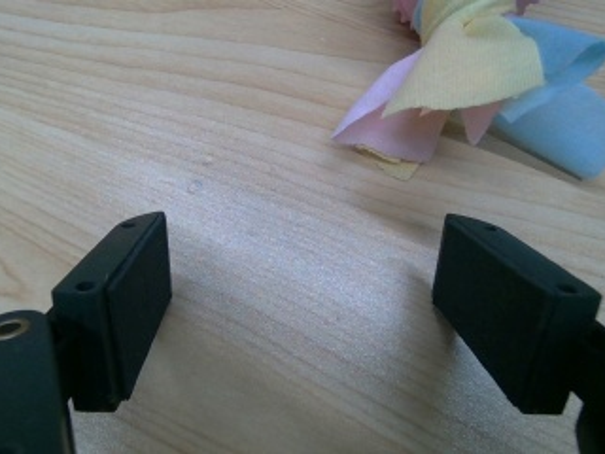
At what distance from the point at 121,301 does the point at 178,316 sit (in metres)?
0.04

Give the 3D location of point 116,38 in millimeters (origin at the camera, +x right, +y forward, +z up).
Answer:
(-69, 147, 70)

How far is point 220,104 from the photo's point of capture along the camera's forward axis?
0.13 metres

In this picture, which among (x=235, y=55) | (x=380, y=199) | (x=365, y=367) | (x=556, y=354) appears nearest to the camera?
(x=556, y=354)

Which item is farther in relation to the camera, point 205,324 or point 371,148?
point 371,148

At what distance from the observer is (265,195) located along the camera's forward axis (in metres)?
0.12

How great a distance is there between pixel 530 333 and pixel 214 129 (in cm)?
10.1

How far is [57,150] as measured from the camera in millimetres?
121

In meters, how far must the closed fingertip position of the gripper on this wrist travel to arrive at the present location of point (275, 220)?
0.01

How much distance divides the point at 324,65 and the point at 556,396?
119mm

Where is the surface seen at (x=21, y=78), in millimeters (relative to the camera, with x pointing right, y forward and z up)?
(-98, 135, 52)

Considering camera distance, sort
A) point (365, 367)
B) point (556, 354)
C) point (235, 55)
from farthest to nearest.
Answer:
point (235, 55) > point (365, 367) > point (556, 354)

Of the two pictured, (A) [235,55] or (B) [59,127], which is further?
(A) [235,55]

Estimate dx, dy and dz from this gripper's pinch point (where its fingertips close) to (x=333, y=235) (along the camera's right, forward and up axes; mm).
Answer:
(9, 1, 4)

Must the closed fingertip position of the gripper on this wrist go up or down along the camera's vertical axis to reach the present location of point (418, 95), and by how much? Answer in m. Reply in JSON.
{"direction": "up", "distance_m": 0.038}

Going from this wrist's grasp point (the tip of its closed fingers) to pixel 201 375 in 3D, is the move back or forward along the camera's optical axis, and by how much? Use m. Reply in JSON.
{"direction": "back", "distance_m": 0.019}

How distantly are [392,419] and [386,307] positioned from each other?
0.084ft

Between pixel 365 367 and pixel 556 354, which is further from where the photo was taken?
pixel 365 367

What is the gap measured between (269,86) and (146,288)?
0.294ft

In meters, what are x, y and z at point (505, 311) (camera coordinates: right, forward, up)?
(0.034, 0.073, -0.014)

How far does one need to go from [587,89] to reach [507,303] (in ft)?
0.27

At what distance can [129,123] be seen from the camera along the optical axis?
12.8 centimetres

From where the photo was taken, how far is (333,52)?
150 millimetres

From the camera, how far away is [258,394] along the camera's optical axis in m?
0.09

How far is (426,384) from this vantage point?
97 mm

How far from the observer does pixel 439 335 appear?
0.338 feet

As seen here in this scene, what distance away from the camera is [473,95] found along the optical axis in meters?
0.09
